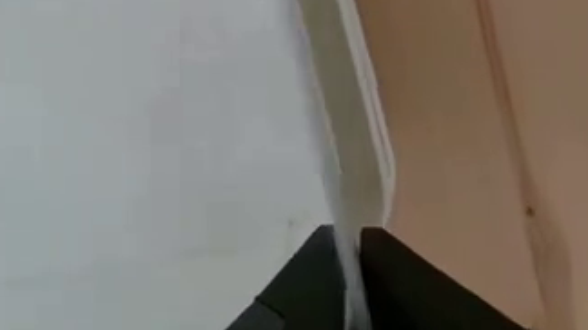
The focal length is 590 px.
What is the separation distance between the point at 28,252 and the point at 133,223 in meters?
0.047

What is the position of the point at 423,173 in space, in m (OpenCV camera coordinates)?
(0.052, 0.003, 0.234)

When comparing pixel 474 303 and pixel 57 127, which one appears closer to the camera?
pixel 474 303

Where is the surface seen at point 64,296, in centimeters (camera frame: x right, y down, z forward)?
(-9.2, 5.3, 23.8)

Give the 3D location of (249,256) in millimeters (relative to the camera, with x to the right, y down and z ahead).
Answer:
(-17, 34, 221)

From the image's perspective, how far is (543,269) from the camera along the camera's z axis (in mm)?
233

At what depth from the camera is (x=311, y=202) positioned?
0.214 meters

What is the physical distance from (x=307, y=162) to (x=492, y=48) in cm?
8.2

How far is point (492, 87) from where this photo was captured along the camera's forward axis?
0.727ft

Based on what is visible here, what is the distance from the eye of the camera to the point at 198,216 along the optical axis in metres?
0.221

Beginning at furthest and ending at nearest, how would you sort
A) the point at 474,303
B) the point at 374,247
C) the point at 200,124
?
the point at 200,124 → the point at 374,247 → the point at 474,303

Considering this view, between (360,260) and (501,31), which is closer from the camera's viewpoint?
(360,260)

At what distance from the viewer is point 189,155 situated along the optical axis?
8.48 inches

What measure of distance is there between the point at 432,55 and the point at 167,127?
0.339 feet

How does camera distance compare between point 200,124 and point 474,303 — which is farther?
point 200,124

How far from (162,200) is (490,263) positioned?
0.434 feet

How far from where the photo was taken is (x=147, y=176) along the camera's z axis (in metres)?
0.219

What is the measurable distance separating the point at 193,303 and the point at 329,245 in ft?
0.476

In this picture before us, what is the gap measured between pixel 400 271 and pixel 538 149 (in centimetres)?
15.9

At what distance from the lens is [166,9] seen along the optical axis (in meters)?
0.205

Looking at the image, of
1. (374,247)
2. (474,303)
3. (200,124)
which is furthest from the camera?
(200,124)

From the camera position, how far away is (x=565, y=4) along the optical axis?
210 millimetres

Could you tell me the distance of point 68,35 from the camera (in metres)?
0.211
